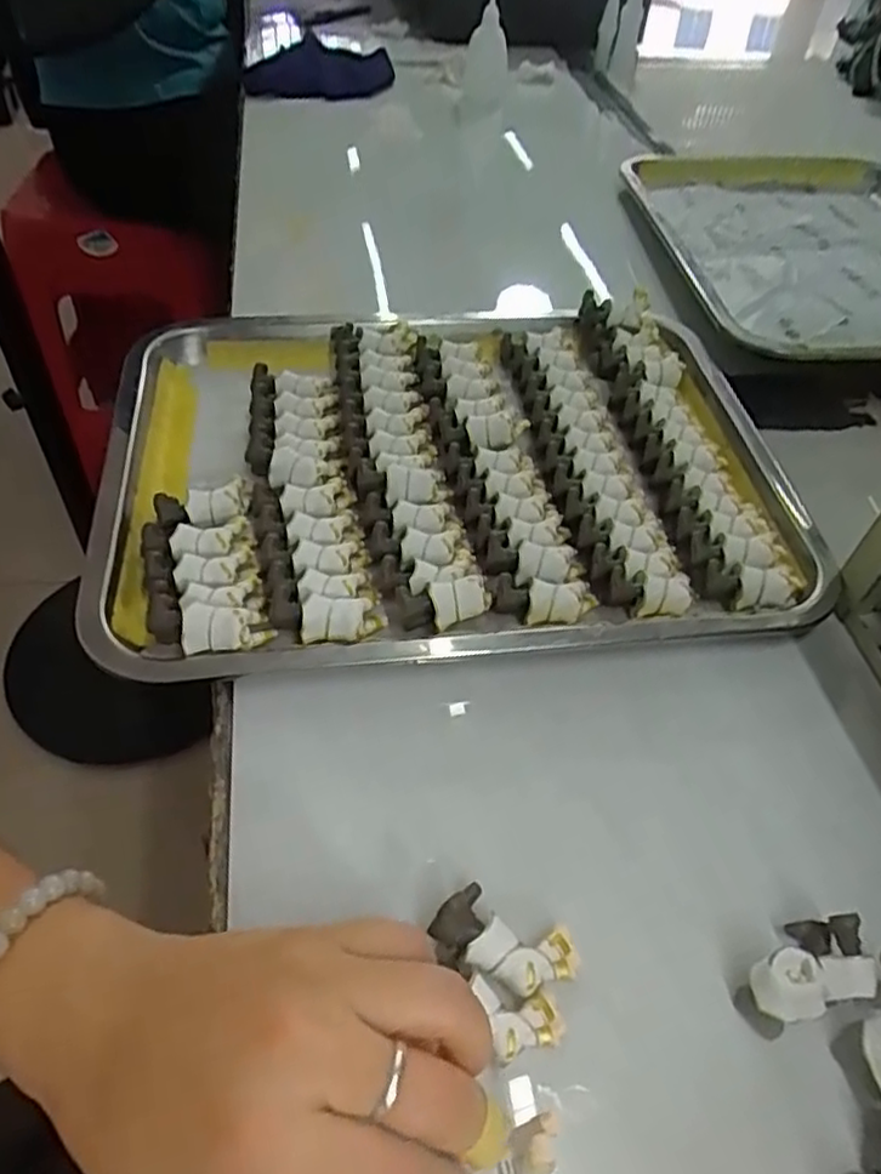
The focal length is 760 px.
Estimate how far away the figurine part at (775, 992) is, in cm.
25.0
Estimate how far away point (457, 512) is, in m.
0.390
